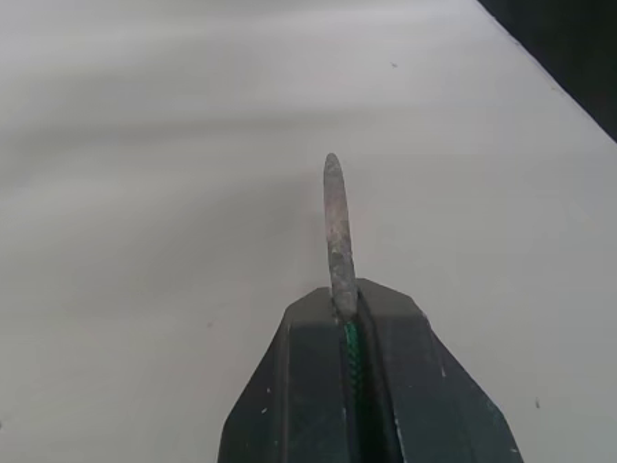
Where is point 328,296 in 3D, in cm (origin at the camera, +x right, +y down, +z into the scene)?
(0.3, 1.1, 9.1)

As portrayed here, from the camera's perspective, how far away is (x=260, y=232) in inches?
5.16

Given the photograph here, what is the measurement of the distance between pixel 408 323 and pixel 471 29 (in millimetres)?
180

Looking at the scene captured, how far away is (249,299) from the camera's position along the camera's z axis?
117mm

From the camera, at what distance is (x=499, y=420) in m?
0.065

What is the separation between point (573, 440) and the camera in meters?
0.096

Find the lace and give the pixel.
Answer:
(351,343)

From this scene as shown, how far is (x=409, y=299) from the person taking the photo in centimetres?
8.5

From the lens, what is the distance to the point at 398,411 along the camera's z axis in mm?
63

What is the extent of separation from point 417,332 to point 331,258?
0.107 ft

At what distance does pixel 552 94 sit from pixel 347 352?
0.481 feet

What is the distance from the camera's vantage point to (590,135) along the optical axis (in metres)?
0.166

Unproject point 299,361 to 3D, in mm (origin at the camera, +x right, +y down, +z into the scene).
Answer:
(-1, 17, 69)

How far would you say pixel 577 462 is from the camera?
0.306 feet
